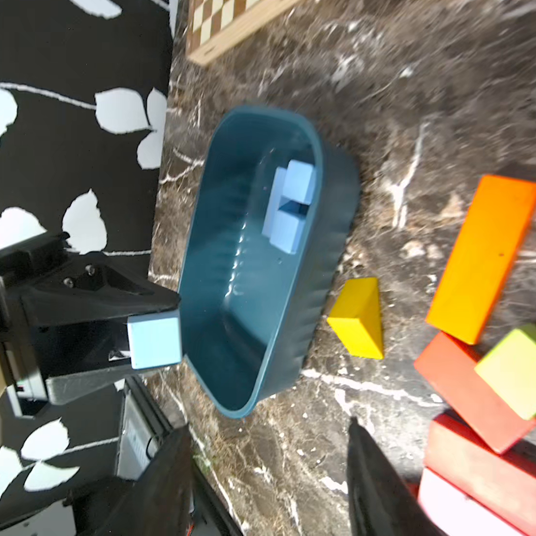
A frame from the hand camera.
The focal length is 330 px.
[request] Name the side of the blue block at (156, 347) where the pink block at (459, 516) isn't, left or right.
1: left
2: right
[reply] 1: left
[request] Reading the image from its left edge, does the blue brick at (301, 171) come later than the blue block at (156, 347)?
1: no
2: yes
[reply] 2: yes
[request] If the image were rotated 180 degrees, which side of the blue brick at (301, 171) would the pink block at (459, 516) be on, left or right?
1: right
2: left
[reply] 2: left
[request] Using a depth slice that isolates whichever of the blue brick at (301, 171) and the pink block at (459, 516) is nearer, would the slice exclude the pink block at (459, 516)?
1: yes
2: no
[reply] 2: no
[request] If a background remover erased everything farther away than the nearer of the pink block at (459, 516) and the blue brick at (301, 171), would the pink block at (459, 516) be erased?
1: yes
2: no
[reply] 2: no
